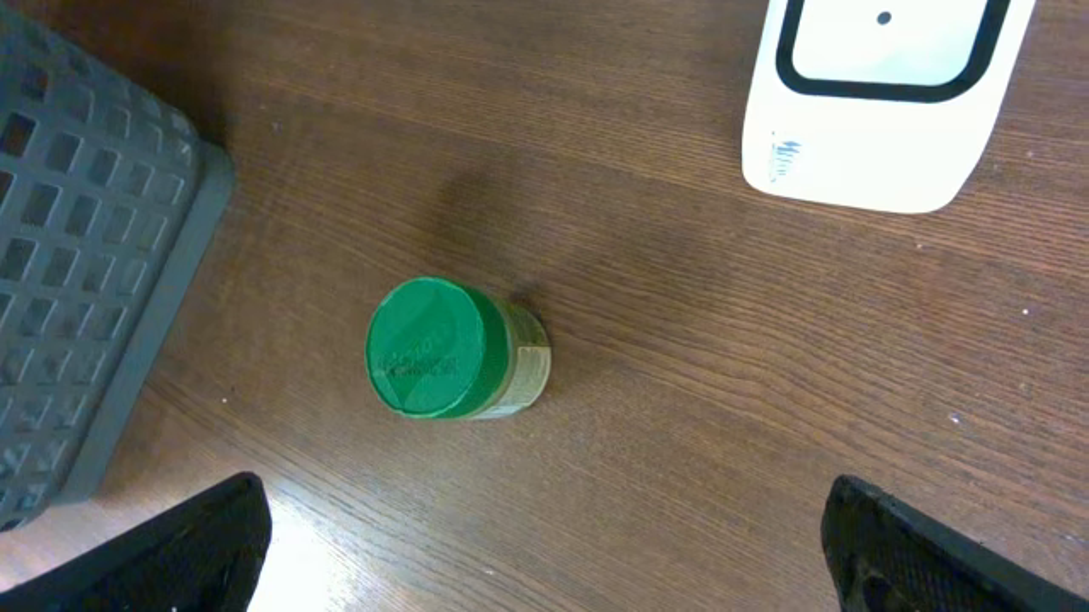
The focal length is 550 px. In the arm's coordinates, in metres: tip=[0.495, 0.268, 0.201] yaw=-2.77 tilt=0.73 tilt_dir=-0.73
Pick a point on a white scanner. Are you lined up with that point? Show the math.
White scanner: at (877, 92)
Spot straight below the gripper: (692, 451)
Gap right in the picture ≈ 0.087 m
Gap up in the picture ≈ 0.143 m
Picture right, in the arm's axes = (cos(yaw), sin(yaw)) = (cos(-2.77), sin(-2.77)) = (-0.932, -0.363)
Picture up, in the arm's axes = (-sin(yaw), cos(yaw)) = (0.363, -0.932)
Move = gap right * picture right + gap up * picture up = 0.087 * (-0.932, -0.363) + 0.143 * (0.363, -0.932) = (-0.029, -0.165) m
Target = tip + move = (0.495, 0.268) + (-0.029, -0.165) = (0.466, 0.103) m
Length of the move = sqrt((-0.029)^2 + (-0.165)^2) = 0.168 m
Lined up (within 0.02 m)? 0.168 >= 0.02, so no
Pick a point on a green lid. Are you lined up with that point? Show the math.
Green lid: at (438, 347)
Spot straight below the gripper: (692, 451)
Gap right in the picture ≈ -0.101 m
Gap up in the picture ≈ 0.048 m
Picture right, in the arm's axes = (cos(yaw), sin(yaw)) = (cos(-2.77), sin(-2.77)) = (-0.932, -0.363)
Picture up, in the arm's axes = (-sin(yaw), cos(yaw)) = (0.363, -0.932)
Move = gap right * picture right + gap up * picture up = -0.101 * (-0.932, -0.363) + 0.048 * (0.363, -0.932) = (0.112, -0.008) m
Target = tip + move = (0.495, 0.268) + (0.112, -0.008) = (0.607, 0.260) m
Length of the move = sqrt(0.112^2 + (-0.008)^2) = 0.112 m
Lined up (within 0.02 m)? 0.112 >= 0.02, so no
